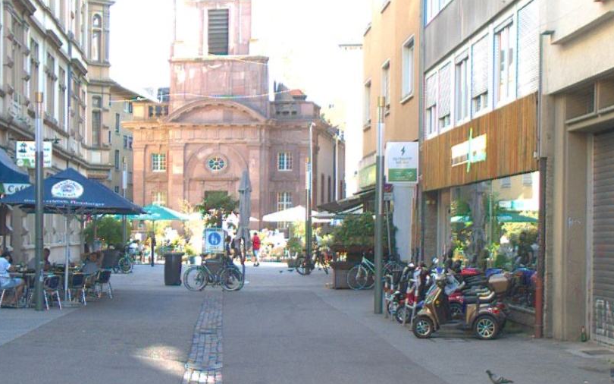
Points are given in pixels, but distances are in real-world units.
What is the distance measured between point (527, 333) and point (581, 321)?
1.45 m

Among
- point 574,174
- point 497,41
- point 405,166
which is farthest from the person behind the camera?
point 405,166

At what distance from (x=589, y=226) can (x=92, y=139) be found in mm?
40451

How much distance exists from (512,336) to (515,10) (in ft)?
18.5

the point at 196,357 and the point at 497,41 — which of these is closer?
the point at 196,357

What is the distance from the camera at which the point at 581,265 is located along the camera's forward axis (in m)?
19.3

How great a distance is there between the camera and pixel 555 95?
19794mm

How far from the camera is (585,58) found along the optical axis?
17924 millimetres

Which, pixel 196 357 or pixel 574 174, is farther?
pixel 574 174

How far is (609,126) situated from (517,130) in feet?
10.4

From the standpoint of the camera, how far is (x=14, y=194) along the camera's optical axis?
3154cm

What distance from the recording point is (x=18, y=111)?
3693cm

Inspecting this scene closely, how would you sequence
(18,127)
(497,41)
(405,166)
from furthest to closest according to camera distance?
(18,127), (405,166), (497,41)

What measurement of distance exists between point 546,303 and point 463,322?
1331mm

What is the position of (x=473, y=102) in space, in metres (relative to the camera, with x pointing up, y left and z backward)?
(1.76, -3.41, -25.68)

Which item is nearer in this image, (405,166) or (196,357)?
(196,357)

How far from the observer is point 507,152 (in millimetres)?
22230

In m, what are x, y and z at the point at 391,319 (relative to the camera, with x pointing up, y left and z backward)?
(-2.35, -1.63, -23.75)

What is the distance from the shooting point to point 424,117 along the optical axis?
31662 millimetres

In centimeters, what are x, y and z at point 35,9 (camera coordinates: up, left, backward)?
(545, 852, -3814)

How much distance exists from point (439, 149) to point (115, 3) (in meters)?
31.8

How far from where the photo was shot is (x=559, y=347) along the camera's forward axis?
17.9 meters

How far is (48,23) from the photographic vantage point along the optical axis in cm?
4320
